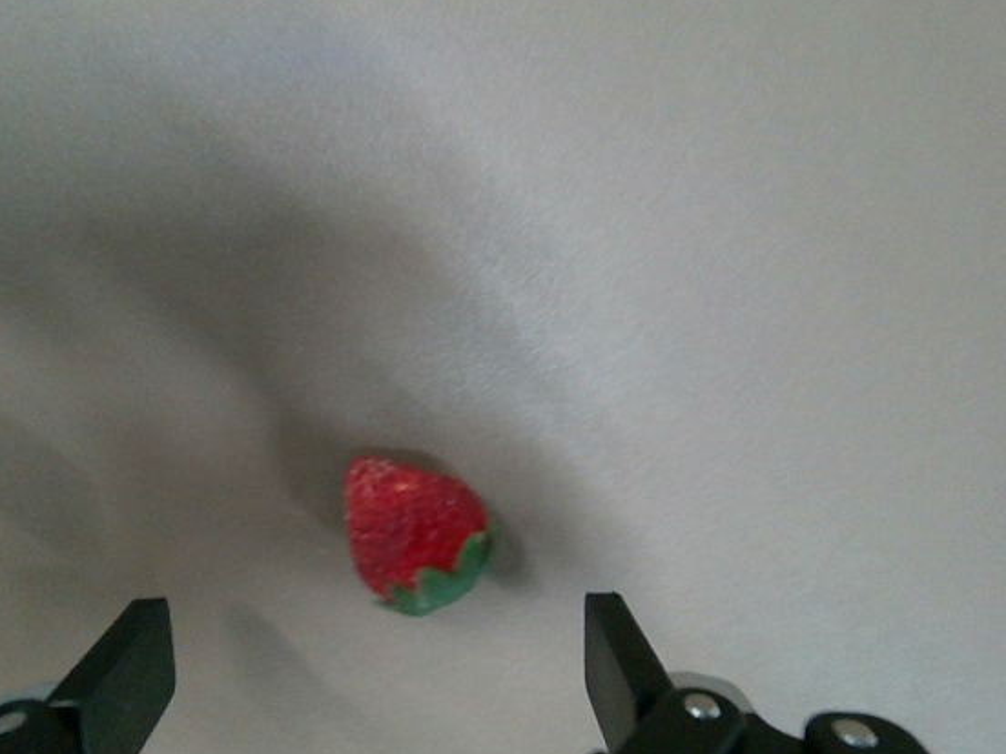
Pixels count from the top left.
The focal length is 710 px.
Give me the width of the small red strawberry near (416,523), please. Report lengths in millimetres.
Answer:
It's about 31 millimetres across.
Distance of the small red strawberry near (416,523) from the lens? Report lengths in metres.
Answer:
Looks like 0.147 metres.
